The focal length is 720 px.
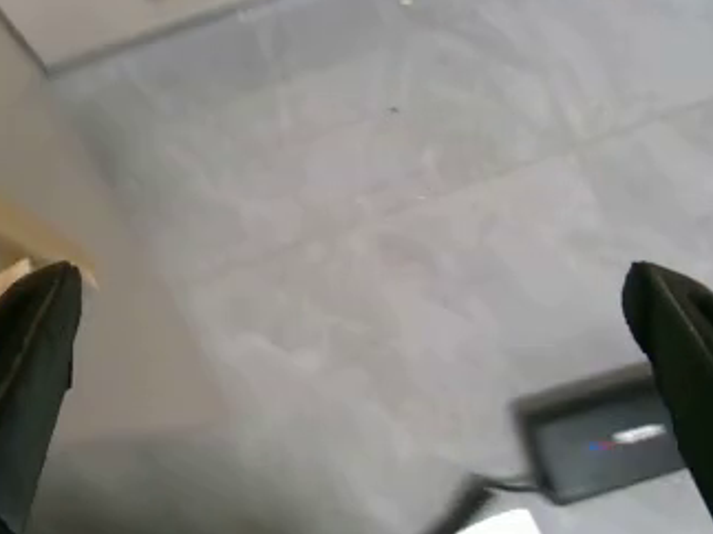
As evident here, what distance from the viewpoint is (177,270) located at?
2.517ft

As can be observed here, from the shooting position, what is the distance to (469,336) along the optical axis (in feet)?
2.499

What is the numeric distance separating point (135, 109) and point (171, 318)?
242mm

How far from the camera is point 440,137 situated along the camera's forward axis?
80.1 centimetres

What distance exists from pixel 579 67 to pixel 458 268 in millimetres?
264

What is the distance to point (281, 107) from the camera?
31.62 inches

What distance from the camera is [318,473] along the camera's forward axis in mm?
733

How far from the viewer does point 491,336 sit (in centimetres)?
76.2

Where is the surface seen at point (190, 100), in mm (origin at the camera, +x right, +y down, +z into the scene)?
(-187, -186, 802)

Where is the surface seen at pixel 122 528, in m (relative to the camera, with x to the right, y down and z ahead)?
(-0.243, 0.271, 0.716)

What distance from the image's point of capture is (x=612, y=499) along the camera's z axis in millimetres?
742

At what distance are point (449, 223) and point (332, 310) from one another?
156mm

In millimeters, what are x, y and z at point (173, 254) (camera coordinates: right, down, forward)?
(-200, -13, 770)

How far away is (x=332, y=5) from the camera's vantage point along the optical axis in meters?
0.825

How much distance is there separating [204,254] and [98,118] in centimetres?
20.1

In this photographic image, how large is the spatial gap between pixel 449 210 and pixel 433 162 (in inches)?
2.23

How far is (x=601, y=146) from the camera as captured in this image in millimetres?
802

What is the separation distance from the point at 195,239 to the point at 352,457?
0.940 feet
